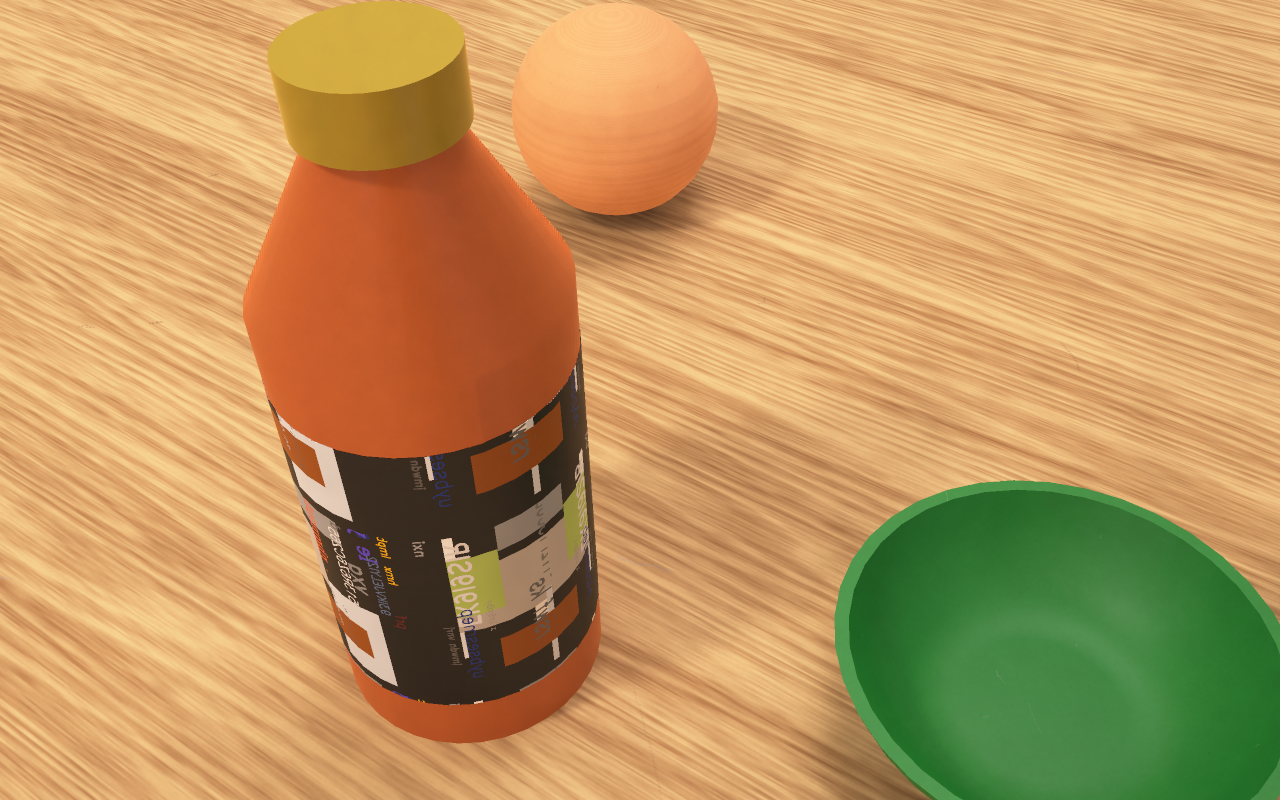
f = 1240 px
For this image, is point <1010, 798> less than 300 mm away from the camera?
Yep.
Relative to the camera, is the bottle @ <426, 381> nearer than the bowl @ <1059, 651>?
Yep.
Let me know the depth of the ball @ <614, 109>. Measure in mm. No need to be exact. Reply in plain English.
I'd estimate 369 mm.
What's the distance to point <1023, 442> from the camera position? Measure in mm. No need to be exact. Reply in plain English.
Roughly 334 mm.
